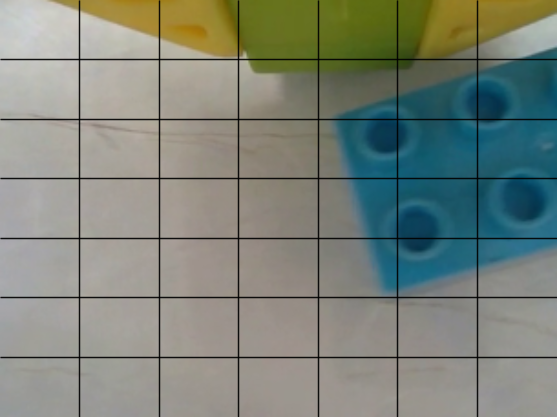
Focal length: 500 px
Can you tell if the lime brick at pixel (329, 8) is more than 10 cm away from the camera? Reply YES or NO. NO
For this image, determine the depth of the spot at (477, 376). 8.6 cm
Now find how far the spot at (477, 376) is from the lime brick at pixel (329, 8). 6.8 cm
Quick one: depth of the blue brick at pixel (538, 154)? 7.3 cm
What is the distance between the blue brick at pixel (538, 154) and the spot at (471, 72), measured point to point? 3.3 cm
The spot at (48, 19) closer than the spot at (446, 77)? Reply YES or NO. NO
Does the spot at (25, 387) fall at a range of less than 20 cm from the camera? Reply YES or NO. YES
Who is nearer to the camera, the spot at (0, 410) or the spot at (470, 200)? The spot at (470, 200)
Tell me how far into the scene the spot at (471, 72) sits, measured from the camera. 9.9 cm
